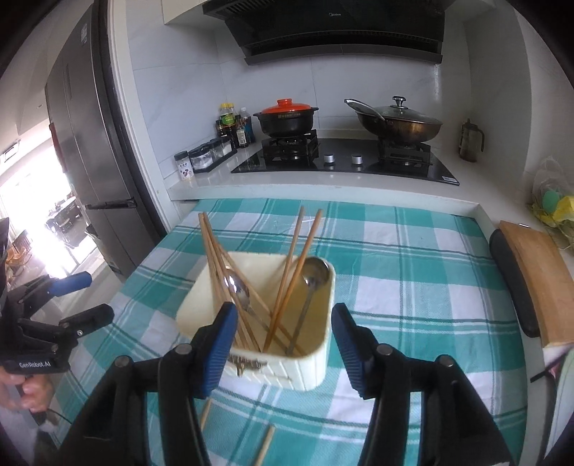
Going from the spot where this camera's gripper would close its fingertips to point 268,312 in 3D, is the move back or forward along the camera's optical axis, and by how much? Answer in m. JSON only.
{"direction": "forward", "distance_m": 0.143}

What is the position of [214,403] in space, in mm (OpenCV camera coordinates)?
(-97, 217, 241)

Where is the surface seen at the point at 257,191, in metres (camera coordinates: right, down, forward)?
(-0.075, -0.166, 0.630)

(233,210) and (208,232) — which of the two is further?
(233,210)

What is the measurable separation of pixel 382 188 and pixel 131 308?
66.2cm

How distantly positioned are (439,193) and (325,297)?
47.2 cm

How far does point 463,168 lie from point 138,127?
1.180 meters

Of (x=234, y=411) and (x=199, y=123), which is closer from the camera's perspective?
(x=234, y=411)

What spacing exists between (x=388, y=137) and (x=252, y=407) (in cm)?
77.3

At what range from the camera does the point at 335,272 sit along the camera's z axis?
399mm

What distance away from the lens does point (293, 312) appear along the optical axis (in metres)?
0.271

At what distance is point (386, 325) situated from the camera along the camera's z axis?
299 mm

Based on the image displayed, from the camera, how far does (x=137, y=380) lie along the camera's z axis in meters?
0.061

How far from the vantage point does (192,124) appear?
0.800 m

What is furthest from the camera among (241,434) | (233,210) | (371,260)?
(233,210)

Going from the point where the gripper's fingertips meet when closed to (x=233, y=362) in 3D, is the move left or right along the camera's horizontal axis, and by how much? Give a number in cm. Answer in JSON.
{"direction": "left", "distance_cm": 5.4}

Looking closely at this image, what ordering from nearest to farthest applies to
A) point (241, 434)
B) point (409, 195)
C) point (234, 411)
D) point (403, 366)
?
point (403, 366)
point (241, 434)
point (234, 411)
point (409, 195)

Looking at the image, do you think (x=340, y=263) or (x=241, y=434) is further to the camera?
(x=340, y=263)

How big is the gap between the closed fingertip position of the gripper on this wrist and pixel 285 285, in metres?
0.147

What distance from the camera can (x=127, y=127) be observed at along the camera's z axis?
520 millimetres

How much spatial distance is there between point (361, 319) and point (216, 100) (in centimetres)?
114.3

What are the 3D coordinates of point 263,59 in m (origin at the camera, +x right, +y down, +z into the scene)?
(-0.091, -0.862, 0.731)

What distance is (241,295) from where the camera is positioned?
0.934 ft

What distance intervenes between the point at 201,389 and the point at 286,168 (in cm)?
68.4

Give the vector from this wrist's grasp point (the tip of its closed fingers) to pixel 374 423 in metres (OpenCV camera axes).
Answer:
(0.025, 0.014, -0.085)

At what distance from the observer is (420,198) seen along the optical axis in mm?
477

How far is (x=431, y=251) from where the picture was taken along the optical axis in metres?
0.395
